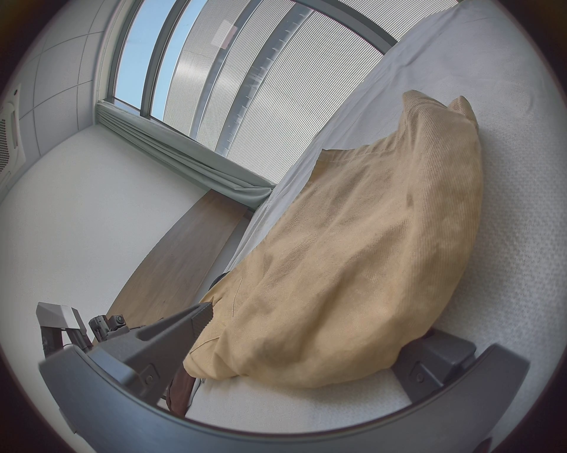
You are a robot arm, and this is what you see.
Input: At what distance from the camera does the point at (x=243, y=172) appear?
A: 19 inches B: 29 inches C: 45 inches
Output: C
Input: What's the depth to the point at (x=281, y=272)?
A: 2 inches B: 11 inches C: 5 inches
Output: C
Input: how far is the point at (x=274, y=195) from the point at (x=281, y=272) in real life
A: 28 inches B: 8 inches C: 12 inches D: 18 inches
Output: A
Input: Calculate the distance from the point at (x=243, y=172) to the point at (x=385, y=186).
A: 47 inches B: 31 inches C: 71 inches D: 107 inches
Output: A
